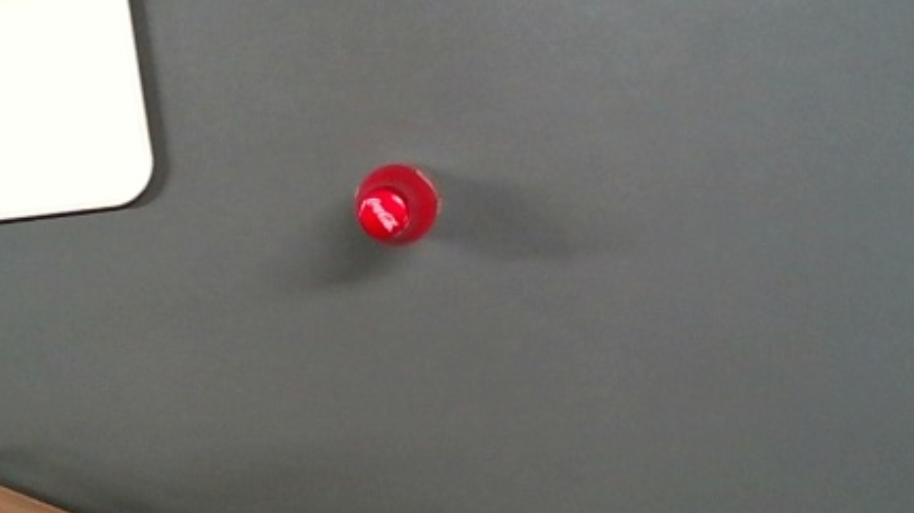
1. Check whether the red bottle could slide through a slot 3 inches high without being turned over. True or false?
False.
